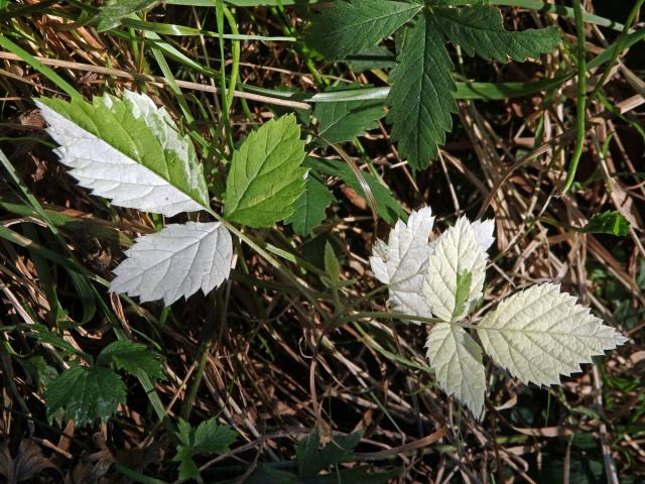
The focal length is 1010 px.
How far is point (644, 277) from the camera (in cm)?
45.4
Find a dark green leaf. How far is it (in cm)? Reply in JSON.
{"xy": [421, 95], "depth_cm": 35.4}
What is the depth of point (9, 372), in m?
0.361
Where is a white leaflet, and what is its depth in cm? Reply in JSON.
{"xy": [114, 169], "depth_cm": 31.9}
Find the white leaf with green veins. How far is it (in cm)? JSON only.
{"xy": [128, 153], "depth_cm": 32.0}
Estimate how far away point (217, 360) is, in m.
0.386
